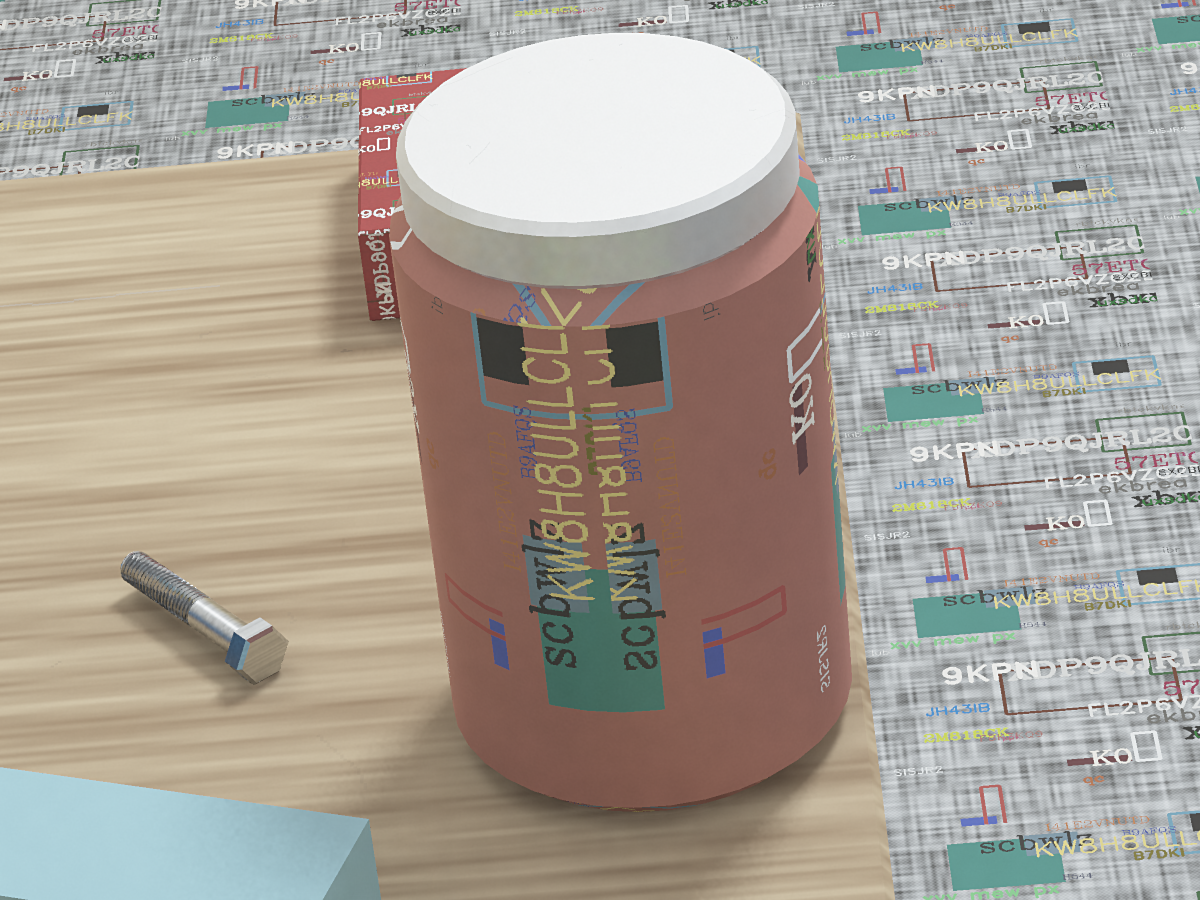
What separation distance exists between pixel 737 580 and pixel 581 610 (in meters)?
0.032

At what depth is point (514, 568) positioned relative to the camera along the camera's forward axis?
84.2 centimetres

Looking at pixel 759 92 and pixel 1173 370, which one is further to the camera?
pixel 1173 370

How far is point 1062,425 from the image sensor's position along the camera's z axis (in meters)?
2.600

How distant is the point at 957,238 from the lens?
2798mm

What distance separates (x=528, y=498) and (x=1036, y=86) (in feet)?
7.125

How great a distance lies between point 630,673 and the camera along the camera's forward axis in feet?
2.782

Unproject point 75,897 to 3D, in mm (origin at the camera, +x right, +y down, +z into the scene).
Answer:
(-101, 86, 803)

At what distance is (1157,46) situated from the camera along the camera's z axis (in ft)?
9.819

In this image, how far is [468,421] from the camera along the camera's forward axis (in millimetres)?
828

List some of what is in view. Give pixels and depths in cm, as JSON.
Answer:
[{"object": "jar", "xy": [624, 417], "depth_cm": 81.4}]

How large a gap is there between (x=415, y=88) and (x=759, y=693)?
0.286 meters

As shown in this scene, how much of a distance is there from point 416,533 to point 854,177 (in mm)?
1932

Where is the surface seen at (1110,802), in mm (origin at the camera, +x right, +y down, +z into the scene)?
(279, 193, 2289)

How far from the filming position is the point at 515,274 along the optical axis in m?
0.804

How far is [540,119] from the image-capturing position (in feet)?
2.724

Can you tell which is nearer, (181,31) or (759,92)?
(759,92)

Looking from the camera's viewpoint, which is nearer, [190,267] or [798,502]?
[798,502]
